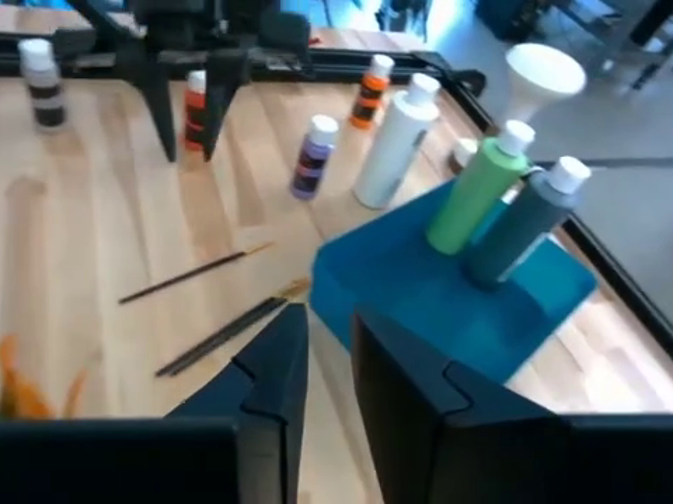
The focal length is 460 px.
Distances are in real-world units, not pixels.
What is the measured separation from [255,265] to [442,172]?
1.067ft

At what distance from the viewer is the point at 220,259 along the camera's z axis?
45.0 centimetres

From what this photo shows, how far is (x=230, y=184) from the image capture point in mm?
521

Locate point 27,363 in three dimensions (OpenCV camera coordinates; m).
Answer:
(-0.242, 0.087, 0.335)

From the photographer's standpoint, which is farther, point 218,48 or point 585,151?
point 585,151

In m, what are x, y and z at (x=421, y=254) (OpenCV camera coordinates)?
(0.096, 0.002, 0.536)

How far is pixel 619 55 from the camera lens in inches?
125.13

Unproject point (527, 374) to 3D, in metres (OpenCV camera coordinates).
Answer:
(0.190, 0.122, 0.474)

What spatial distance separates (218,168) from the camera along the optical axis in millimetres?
532

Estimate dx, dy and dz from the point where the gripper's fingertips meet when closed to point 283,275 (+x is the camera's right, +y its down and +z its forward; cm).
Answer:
(-5.5, 0.6, 35.2)

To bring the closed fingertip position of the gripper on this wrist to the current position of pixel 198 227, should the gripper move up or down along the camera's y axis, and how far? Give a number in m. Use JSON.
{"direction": "up", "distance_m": 0.043}

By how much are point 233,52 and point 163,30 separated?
5.4 cm

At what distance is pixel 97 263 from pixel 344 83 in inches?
19.44

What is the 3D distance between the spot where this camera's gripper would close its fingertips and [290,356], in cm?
3.5

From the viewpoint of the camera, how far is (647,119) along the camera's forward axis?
10.214 feet

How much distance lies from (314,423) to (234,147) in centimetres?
34.9

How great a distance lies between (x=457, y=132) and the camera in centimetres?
73.4

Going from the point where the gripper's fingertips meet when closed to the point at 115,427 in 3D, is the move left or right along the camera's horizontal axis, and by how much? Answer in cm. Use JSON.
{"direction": "left", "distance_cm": 1.8}

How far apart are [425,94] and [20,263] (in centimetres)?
41.5

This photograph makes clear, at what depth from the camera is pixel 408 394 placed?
71 millimetres

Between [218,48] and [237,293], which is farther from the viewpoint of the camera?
[237,293]

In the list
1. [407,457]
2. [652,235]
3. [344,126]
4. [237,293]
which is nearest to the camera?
[407,457]

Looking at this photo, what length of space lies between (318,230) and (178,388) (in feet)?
0.764

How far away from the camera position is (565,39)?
339.3 centimetres

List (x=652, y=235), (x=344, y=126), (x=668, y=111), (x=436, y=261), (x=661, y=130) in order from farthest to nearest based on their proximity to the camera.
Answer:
(x=668, y=111)
(x=661, y=130)
(x=652, y=235)
(x=344, y=126)
(x=436, y=261)

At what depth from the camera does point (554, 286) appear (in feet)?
1.713

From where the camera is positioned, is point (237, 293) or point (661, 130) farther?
point (661, 130)
